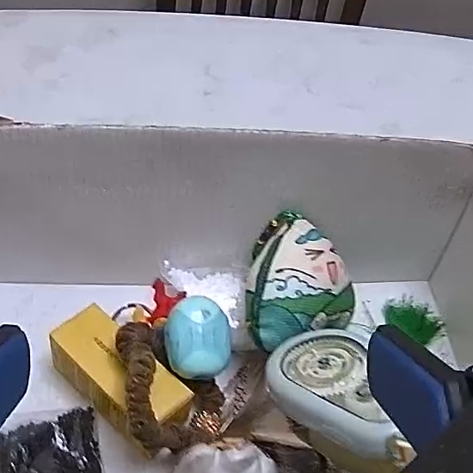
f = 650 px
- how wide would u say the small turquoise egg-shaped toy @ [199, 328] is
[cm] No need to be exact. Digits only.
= 3
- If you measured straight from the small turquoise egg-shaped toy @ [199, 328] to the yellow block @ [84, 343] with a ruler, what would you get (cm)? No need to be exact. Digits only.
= 6
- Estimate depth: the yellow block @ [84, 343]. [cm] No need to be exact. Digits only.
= 29
